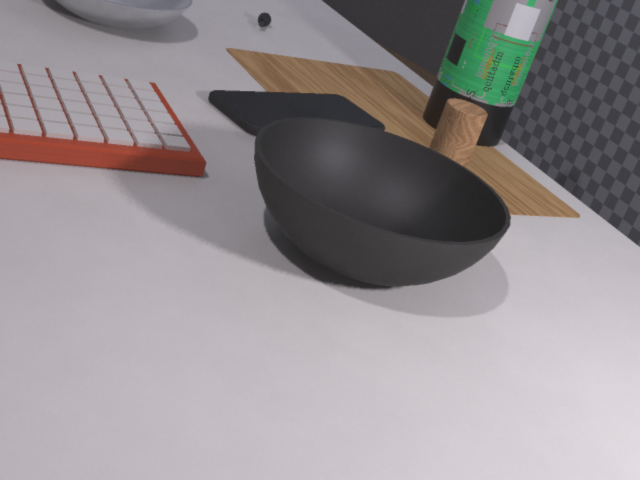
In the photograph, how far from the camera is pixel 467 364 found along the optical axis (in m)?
0.505

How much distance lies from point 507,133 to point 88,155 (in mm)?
896

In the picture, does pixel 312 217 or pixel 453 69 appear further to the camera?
pixel 453 69

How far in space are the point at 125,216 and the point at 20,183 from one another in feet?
0.205

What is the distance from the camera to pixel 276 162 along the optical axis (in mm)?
589

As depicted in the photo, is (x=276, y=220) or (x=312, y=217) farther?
(x=276, y=220)

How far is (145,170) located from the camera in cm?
59.3

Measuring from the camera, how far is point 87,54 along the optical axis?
0.756 metres

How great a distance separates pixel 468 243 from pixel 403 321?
0.191 feet

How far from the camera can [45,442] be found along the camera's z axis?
0.360 metres

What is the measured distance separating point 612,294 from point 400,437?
0.276 m

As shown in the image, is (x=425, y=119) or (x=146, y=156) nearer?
(x=146, y=156)

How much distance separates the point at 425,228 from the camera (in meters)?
0.612

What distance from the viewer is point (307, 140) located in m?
0.612

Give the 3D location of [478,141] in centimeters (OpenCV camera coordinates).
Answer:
(14.4, -8.9, 84.5)

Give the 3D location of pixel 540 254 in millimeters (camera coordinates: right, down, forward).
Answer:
(158, 10, 669)

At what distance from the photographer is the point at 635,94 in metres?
1.159
